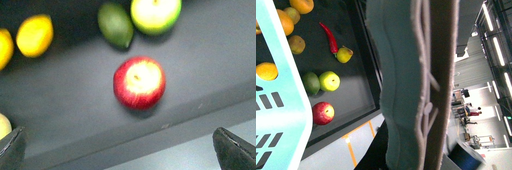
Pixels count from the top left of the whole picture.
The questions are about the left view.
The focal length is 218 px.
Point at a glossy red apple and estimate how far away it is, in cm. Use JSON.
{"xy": [139, 82], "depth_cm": 31.5}
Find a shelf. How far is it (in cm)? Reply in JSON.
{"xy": [62, 95], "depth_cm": 39.3}
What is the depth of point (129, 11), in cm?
39.3
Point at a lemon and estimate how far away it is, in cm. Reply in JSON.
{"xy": [34, 35], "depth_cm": 39.4}
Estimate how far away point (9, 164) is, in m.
0.083
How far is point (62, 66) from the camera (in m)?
0.406
